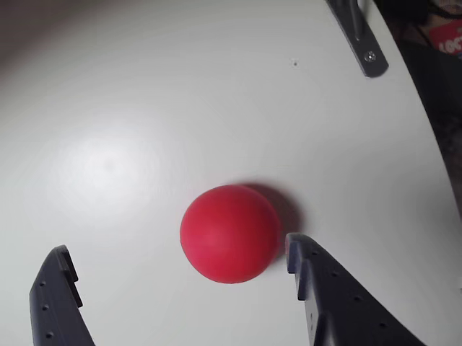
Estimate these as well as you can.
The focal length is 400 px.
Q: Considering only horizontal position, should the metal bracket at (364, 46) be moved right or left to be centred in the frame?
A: left
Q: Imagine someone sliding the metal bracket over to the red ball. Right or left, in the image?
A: left
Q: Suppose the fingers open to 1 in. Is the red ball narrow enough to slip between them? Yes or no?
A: no
